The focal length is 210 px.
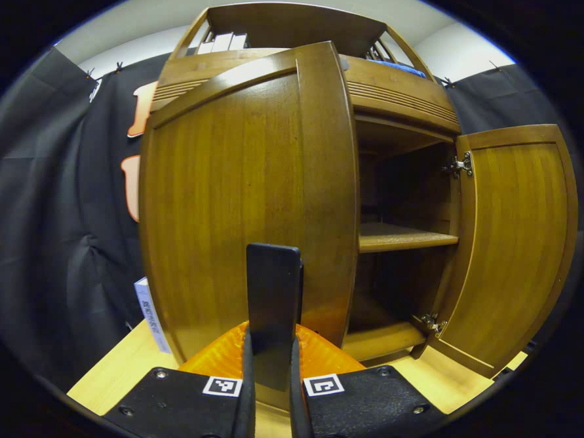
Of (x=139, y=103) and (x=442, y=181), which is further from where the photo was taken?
(x=139, y=103)

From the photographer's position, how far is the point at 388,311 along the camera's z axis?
0.517 meters

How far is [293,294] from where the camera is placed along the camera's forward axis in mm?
103

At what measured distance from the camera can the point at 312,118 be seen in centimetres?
13.9

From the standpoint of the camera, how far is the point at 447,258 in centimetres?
34.3

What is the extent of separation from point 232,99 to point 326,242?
176mm

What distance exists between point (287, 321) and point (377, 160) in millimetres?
608

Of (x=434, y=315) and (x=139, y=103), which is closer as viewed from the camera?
(x=434, y=315)

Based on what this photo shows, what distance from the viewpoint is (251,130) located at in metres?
0.168

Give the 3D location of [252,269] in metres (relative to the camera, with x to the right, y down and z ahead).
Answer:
(-0.021, 0.031, 0.111)

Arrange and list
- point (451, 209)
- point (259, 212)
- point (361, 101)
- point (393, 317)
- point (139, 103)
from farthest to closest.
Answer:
1. point (139, 103)
2. point (393, 317)
3. point (451, 209)
4. point (361, 101)
5. point (259, 212)

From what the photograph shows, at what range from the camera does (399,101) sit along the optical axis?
0.262 m

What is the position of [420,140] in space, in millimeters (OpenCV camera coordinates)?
(262, -177, 336)

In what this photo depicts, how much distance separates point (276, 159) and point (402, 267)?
530mm

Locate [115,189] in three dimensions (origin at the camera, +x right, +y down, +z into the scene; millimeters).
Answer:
(-698, -142, 607)

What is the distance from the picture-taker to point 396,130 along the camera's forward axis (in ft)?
1.001

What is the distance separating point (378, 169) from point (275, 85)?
530mm

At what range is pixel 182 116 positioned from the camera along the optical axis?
7.87 inches

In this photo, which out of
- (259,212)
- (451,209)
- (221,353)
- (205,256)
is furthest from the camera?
(451,209)

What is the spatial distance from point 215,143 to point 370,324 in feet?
1.845

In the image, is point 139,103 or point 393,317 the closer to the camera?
point 393,317

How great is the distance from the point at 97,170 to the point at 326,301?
96.6 centimetres

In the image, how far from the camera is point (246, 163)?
172mm
